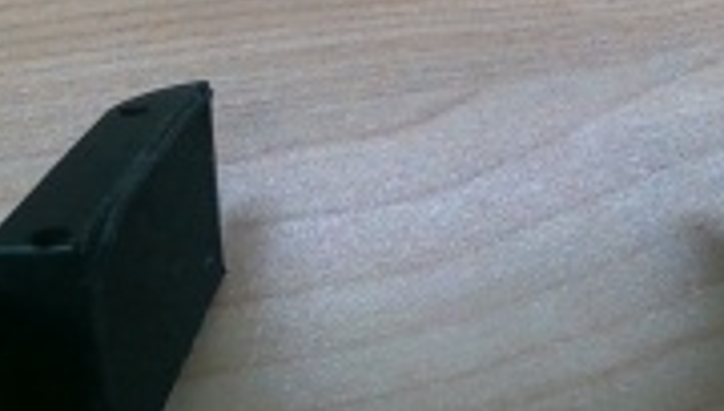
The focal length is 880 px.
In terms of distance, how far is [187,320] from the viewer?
0.085 metres

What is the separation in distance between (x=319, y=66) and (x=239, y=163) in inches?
0.69

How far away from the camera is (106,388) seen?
6.8 centimetres

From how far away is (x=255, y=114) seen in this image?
0.116 m

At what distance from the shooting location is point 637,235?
0.107 metres

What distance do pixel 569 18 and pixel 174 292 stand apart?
0.069 meters

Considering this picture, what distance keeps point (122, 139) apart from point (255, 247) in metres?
0.033

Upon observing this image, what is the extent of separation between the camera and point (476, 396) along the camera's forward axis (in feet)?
0.333

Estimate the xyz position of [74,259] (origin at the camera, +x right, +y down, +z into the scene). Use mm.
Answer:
(-20, 4, 64)

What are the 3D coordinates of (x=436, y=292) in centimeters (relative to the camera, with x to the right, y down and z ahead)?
(0.9, 1.0, 10.6)

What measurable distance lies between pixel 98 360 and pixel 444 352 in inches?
1.83

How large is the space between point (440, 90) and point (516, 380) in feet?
0.127

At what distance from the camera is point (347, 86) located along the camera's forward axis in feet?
0.384

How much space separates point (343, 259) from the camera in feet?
0.354

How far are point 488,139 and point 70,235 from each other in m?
0.062

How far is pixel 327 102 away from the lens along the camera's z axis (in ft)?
0.381

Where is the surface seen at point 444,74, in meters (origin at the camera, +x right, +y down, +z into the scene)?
(0.011, -0.018, 0.117)

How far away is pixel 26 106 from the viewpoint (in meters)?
0.118
